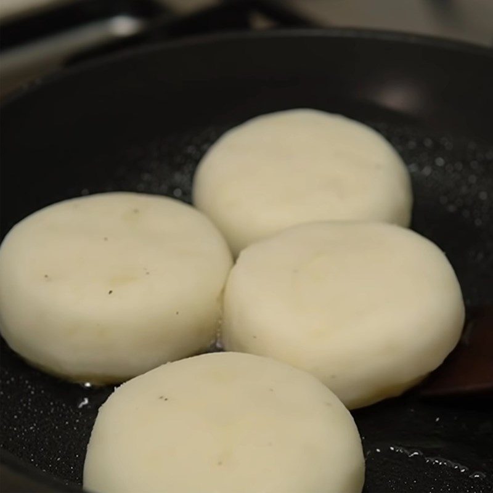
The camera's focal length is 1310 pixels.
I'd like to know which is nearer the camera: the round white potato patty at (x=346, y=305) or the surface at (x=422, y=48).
The round white potato patty at (x=346, y=305).
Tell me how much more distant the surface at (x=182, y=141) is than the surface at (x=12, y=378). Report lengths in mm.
Approx. 92 millimetres.
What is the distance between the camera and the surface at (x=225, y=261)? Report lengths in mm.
Approx. 428 millimetres.
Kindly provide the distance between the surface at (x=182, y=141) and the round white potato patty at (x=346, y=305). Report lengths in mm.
Approx. 142 millimetres.
